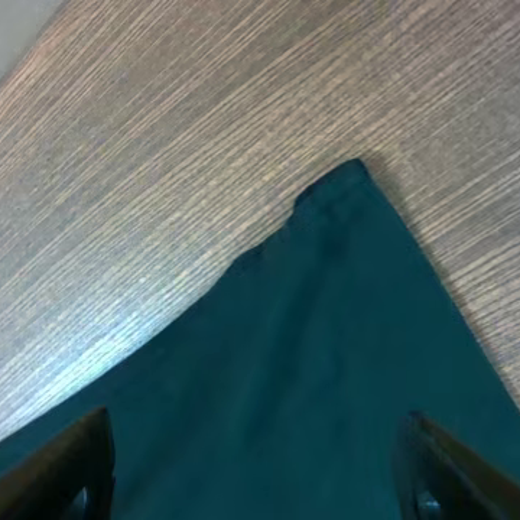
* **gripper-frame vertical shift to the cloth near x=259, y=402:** down: 8cm
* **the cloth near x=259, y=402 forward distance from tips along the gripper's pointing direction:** 10cm
